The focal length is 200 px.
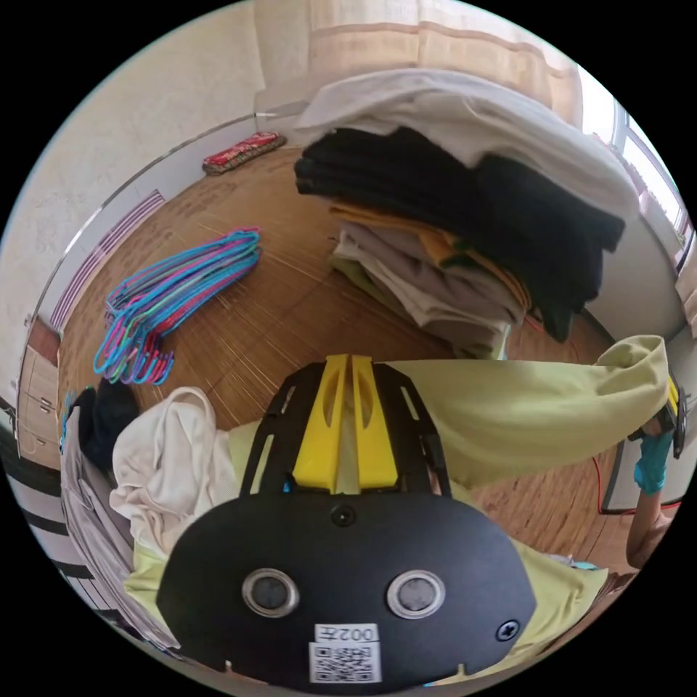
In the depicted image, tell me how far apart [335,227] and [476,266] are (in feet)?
1.272

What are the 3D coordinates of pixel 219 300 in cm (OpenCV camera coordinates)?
(-27.6, -11.3, 36.6)

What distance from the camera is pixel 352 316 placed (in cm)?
32.7

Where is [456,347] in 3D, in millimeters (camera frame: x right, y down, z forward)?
(153, -11, 280)

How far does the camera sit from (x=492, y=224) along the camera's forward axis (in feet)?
0.352

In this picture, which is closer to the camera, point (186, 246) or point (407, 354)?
point (407, 354)

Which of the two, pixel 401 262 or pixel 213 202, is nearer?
pixel 401 262

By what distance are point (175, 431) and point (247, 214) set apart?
0.672m

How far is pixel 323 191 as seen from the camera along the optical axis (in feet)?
0.654

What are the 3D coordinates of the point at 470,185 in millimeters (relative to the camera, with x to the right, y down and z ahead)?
(81, -115, 97)

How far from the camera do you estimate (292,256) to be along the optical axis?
1.332 ft

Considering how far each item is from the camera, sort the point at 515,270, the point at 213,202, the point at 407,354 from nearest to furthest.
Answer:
the point at 515,270 < the point at 407,354 < the point at 213,202

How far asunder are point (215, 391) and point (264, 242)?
37.6 centimetres

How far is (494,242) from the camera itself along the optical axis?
12.0cm

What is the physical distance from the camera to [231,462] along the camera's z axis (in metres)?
0.208

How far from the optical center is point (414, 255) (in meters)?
0.229

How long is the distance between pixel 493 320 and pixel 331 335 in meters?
0.232

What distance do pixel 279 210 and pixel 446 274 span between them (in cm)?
57.0

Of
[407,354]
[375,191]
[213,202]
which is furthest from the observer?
[213,202]

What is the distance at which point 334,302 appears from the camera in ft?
1.122

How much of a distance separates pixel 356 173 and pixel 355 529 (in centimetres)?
24.4

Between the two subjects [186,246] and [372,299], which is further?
[186,246]

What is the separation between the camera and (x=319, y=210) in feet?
1.625
